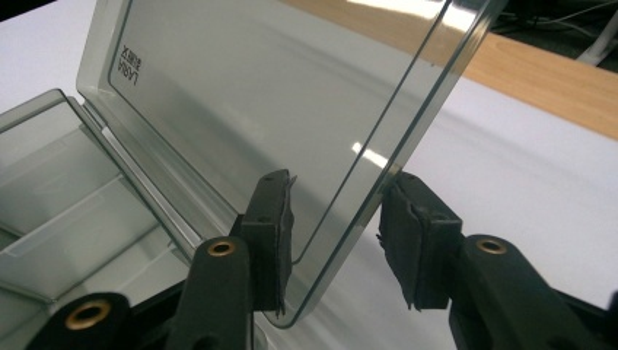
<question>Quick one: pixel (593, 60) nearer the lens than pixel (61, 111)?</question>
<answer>no</answer>
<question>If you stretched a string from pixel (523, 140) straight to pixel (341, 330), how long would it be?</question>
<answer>approximately 15.1 centimetres</answer>
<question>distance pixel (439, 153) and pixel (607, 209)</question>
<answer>approximately 8.3 centimetres</answer>
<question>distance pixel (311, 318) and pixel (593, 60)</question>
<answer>approximately 163.6 centimetres</answer>
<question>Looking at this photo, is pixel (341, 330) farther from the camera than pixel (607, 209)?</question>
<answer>no</answer>
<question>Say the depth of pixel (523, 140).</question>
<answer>approximately 18.6 centimetres</answer>
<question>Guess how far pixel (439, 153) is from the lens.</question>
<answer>approximately 18.6 centimetres</answer>
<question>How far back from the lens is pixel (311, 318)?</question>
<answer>approximately 13.9 centimetres</answer>
